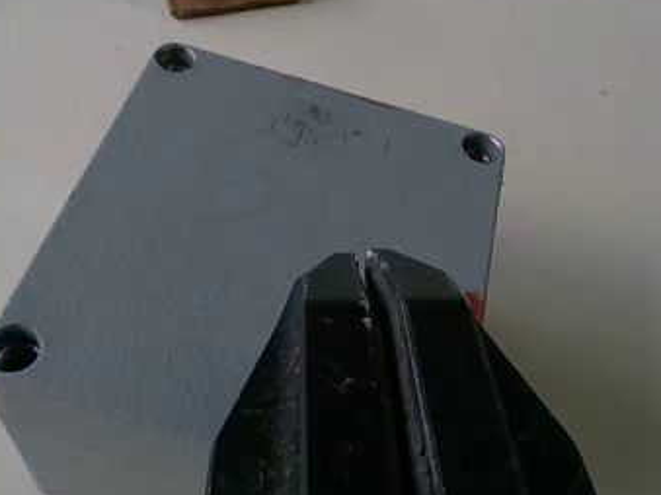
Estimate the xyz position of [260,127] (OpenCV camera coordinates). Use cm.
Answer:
(-1.3, -2.3, 14.3)

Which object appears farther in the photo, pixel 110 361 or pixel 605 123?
pixel 605 123

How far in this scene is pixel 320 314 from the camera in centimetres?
7.6

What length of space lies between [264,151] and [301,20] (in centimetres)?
11.9

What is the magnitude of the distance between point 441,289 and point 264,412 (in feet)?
0.078

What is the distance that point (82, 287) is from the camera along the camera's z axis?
12.0 centimetres

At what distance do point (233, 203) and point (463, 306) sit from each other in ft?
0.213

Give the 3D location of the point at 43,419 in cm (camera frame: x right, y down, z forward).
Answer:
(-4.4, 2.6, 11.5)

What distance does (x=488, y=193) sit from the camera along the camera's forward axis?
0.145 m

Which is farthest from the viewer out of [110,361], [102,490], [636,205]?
[636,205]

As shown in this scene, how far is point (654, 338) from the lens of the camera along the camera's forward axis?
0.201m

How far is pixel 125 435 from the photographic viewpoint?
4.37 inches

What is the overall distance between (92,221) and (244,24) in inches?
5.22

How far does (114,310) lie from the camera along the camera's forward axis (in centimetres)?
11.8

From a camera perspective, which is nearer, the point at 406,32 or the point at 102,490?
the point at 102,490

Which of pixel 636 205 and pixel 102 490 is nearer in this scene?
pixel 102 490

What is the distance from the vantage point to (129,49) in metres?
0.226

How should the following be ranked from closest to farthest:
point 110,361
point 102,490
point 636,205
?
point 110,361, point 102,490, point 636,205

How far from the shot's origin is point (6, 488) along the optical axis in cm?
15.1

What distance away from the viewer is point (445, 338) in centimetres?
7.2

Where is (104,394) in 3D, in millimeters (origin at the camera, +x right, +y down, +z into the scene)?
(-33, 21, 110)
